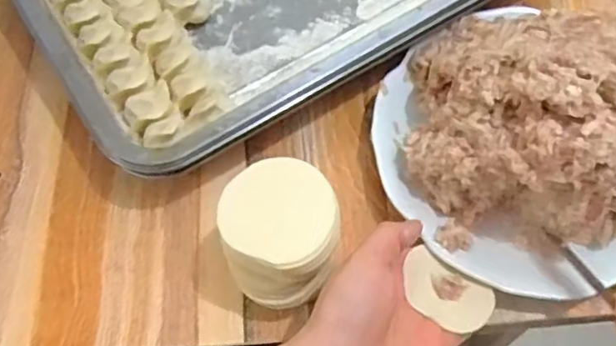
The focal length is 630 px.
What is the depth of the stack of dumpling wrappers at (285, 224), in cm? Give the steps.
Endpoints: (278, 156), (278, 310)
Physical size ≈ 9.1 cm
Size in pixels = 310 − 156 = 154 px
Distance from the camera = focal length × physical size ÷ size in pixels = 630 × 9.1 ÷ 154 = 37.2 cm
